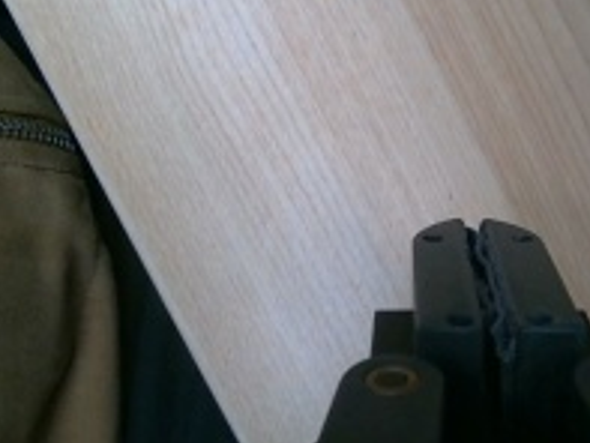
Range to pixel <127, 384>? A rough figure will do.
9 inches

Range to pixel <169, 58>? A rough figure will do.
6 inches

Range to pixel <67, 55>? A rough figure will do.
7 inches

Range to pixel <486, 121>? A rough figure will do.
5 inches

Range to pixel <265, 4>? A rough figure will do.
6 inches

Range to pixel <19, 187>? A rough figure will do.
8 inches

